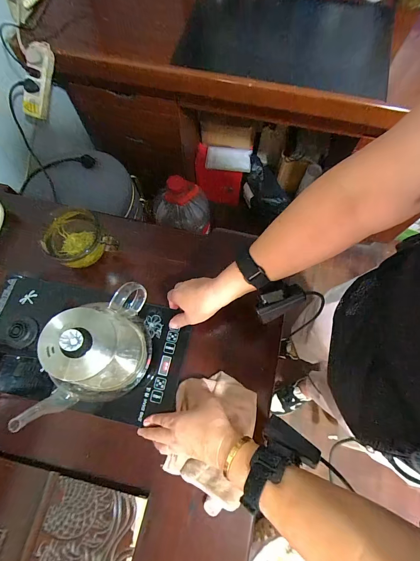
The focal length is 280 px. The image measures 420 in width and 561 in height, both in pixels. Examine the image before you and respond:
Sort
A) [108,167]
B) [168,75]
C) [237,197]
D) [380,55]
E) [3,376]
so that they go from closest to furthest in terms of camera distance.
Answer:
1. [3,376]
2. [168,75]
3. [108,167]
4. [380,55]
5. [237,197]

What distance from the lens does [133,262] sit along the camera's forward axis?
0.58 m

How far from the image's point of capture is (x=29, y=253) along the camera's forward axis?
0.61 m

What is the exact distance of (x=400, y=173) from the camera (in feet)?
0.78

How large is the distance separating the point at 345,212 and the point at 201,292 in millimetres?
211

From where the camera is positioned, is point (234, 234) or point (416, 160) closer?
point (416, 160)

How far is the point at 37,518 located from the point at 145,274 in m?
0.42

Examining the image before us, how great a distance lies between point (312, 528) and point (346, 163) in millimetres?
351

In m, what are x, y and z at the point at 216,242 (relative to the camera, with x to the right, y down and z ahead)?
(0.012, -0.076, 0.578)

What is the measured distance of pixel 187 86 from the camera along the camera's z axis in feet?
2.36

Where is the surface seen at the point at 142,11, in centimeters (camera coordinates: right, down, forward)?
(-21.9, -88.1, 93.3)

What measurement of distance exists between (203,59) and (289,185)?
0.63 metres

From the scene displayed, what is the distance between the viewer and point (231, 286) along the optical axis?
39.1 cm

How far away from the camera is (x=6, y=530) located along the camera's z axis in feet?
1.35

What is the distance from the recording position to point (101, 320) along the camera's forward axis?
14.99 inches

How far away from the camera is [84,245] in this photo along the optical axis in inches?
21.24

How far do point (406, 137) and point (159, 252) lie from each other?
17.37 inches

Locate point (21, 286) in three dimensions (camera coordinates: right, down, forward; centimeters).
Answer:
(-35.4, 1.1, 53.5)

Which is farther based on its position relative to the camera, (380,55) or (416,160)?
(380,55)

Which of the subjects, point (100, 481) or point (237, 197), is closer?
point (100, 481)

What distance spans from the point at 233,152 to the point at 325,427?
3.760 feet

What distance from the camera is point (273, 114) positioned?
29.70 inches

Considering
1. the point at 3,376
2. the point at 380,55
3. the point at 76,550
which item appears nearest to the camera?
the point at 76,550
